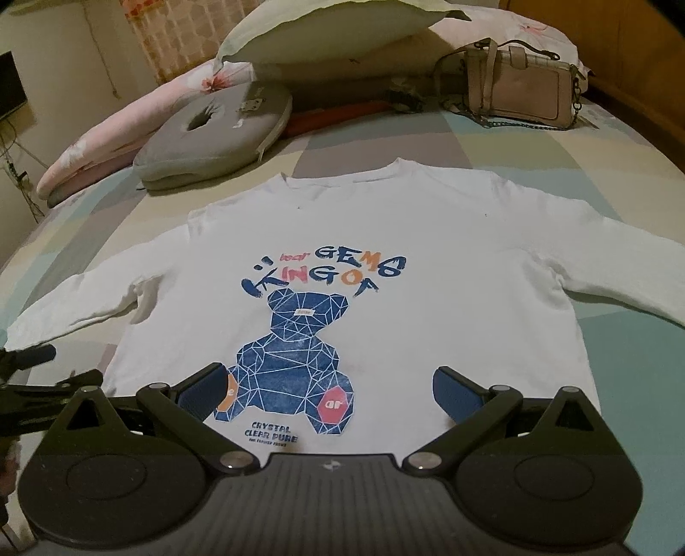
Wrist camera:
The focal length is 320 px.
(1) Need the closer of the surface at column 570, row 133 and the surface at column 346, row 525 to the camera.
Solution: the surface at column 346, row 525
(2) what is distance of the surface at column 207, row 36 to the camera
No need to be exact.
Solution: 163 centimetres
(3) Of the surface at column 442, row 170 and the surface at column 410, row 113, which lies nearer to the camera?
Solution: the surface at column 442, row 170
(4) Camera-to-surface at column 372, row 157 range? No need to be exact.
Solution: 41 centimetres
